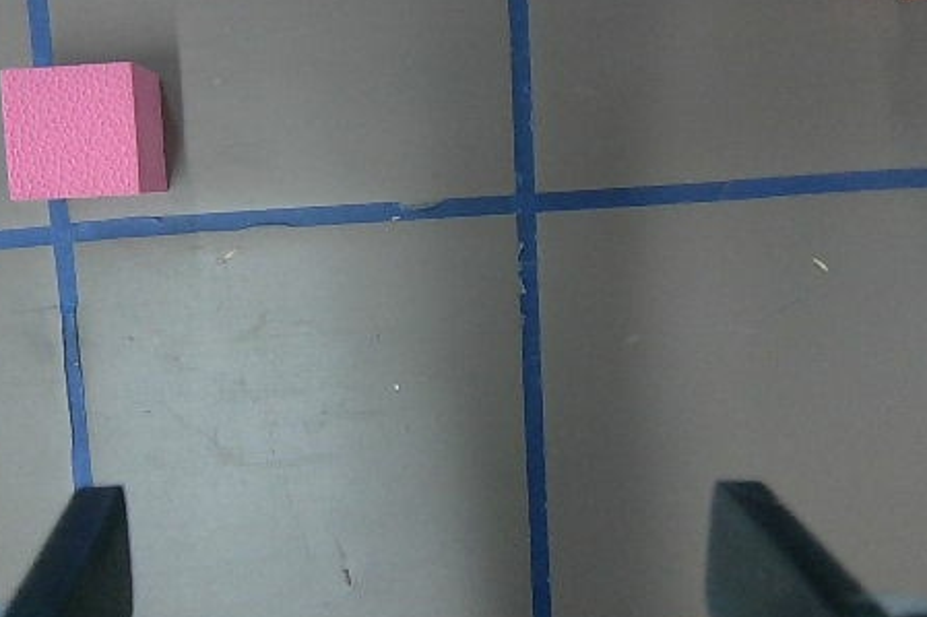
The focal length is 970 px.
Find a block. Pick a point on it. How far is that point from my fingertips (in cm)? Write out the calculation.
Where the fingertips would meet: at (418, 499), depth ≈ 15.9 cm
Block: at (81, 124), depth ≈ 43.0 cm
Forward = object depth - fingertip depth = 43.0 - 15.9 = 27.1 cm
Right of the fingertips ≈ -13.1 cm
Down from the fingertips ≈ -10.1 cm
Distance = √(forward² + right² + down²) = √(27.1² + (-13.1)² + (-10.1)²) = 31.7 cm
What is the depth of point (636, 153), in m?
0.483
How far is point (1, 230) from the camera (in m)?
0.497
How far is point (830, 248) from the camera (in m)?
0.486
